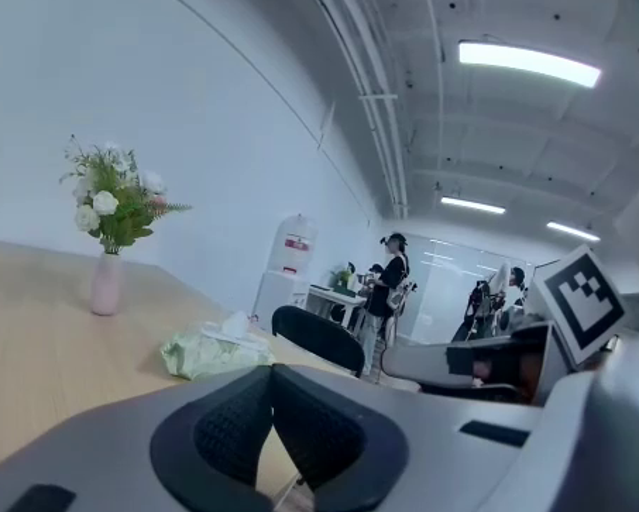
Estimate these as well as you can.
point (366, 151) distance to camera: 3.19 metres
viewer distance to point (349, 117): 2.46 metres
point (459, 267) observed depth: 4.39 metres
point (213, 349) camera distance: 0.25 metres
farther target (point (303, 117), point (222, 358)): point (303, 117)
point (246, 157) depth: 1.20 metres
